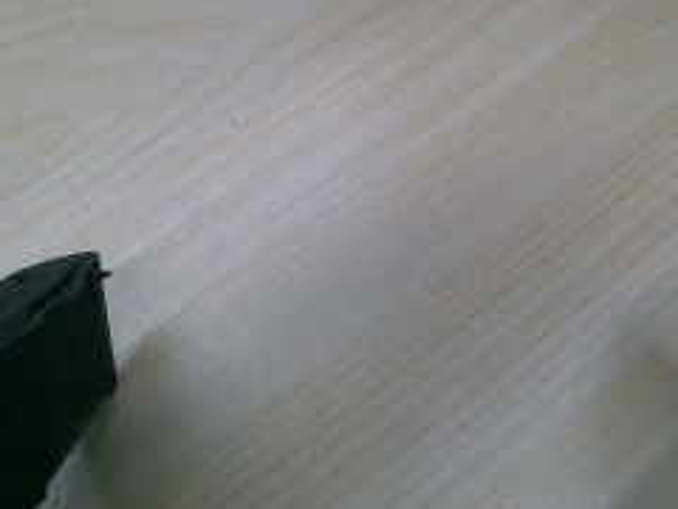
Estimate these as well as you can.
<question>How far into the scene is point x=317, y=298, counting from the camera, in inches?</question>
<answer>4.1 inches</answer>
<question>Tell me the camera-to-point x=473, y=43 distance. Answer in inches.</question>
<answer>5.0 inches</answer>
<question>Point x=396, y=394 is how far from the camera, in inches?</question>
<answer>3.8 inches</answer>
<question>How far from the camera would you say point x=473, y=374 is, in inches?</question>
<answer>3.8 inches</answer>
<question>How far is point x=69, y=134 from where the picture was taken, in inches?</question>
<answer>4.7 inches</answer>
